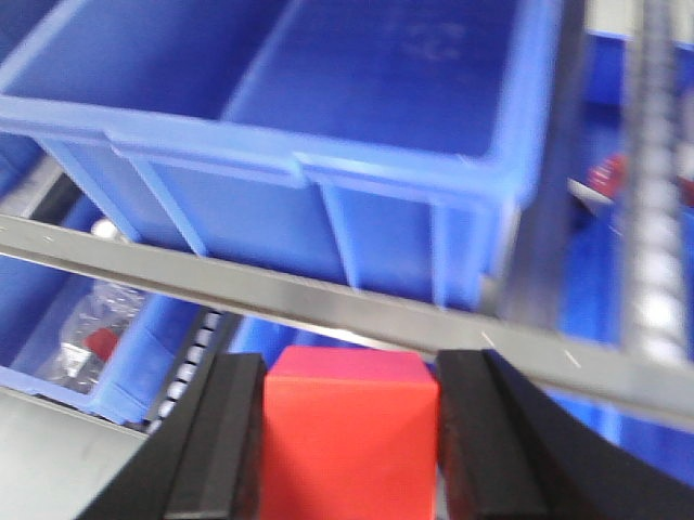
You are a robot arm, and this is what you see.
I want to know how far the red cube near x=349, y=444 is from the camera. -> 11 cm
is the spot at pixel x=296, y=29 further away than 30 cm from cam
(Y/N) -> Y
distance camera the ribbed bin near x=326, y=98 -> 57 cm
